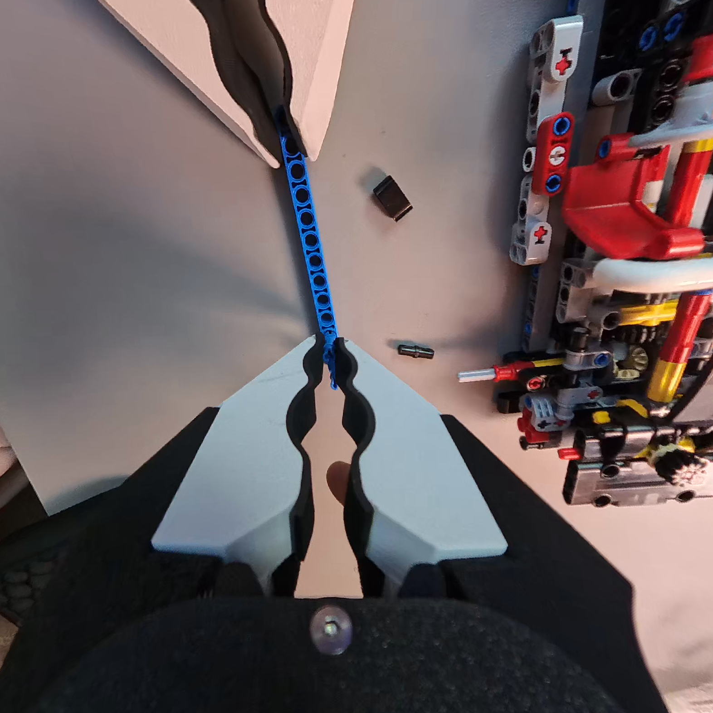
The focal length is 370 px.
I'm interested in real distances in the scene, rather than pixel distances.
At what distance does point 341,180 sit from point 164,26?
0.226 ft

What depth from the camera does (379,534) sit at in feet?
0.23

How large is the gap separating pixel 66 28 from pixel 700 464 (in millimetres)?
257

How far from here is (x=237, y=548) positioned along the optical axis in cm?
6.1

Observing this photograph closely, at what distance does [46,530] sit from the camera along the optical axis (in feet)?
0.65

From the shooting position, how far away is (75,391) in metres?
0.17

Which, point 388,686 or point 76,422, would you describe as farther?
point 76,422

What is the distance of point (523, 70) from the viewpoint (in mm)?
133

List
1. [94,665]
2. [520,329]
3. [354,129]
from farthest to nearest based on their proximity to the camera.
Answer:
1. [520,329]
2. [354,129]
3. [94,665]

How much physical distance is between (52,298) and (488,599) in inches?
7.61

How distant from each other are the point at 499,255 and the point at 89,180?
16.4 cm

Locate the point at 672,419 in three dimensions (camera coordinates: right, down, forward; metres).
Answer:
(0.102, 0.021, 0.124)

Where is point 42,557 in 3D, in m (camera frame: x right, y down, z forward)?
(-0.180, 0.116, 0.193)

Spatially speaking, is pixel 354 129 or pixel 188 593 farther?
pixel 354 129

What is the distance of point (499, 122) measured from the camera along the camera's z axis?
0.14m

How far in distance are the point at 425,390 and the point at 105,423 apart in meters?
0.17

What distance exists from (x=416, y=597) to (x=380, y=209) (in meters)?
0.13

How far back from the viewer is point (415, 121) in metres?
0.14

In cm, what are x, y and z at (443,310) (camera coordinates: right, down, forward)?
(3.8, -2.0, 16.7)

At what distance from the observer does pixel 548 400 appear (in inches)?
6.52

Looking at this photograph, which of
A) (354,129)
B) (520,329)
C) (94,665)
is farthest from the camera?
(520,329)

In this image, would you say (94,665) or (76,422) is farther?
(76,422)

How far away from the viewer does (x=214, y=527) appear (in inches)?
2.51
